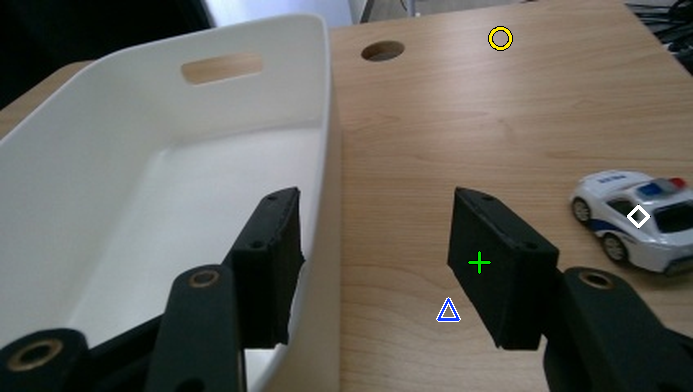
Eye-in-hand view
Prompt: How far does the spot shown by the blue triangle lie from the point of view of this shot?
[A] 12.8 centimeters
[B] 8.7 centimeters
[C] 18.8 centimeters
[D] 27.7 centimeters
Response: C

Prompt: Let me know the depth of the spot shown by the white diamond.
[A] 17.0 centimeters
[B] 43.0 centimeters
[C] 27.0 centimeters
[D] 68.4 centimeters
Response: A

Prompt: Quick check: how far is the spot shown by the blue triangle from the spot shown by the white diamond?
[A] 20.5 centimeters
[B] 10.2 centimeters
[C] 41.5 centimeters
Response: B

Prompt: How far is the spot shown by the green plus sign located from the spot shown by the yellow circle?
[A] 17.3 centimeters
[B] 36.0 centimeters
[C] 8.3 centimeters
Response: B

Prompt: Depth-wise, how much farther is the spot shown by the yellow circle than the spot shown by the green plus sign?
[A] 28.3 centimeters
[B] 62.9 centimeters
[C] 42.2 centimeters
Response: A

